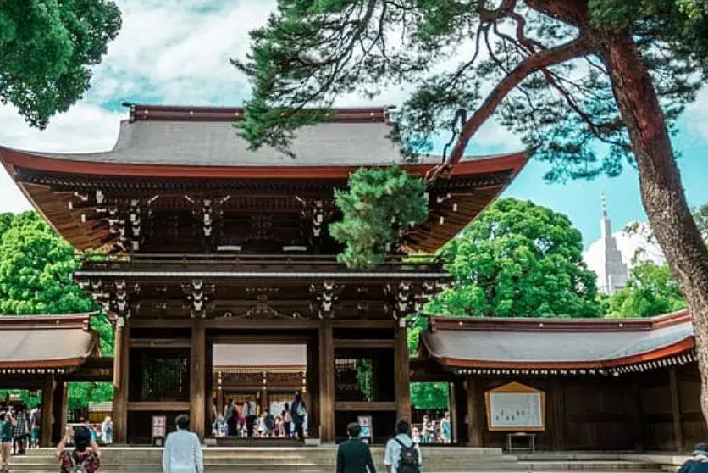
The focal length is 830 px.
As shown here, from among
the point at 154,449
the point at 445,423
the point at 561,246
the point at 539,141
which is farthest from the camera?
the point at 561,246

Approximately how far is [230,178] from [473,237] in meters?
21.1

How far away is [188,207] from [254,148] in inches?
259

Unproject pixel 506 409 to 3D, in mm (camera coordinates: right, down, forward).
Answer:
(4166, 4751, 23707)

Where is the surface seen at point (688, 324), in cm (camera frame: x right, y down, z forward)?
(968, 254, 2559)

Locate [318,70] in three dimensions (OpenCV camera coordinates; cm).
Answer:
(-57, -261, 1307)

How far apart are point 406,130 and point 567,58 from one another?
9.05 feet

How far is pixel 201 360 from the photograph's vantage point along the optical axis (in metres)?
19.6

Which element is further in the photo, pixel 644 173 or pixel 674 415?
pixel 674 415

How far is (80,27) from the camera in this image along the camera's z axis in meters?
13.4

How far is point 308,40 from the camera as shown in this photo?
12389 millimetres

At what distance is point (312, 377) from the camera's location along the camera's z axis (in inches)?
848

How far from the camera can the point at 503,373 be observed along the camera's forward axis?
23.7 m

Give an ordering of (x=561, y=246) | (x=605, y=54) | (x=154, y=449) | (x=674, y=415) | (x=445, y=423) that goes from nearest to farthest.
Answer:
(x=605, y=54)
(x=154, y=449)
(x=674, y=415)
(x=445, y=423)
(x=561, y=246)

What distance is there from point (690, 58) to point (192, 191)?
11370 millimetres

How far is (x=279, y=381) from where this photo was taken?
27.5 m

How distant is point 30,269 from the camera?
35.0 meters

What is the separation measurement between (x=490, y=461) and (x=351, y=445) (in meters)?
10.7

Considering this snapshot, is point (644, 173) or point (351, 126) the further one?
point (351, 126)

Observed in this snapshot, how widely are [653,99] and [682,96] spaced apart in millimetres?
2019

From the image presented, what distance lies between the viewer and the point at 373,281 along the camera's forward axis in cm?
1954

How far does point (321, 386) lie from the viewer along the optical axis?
65.5 ft

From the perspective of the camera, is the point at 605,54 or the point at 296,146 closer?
the point at 605,54
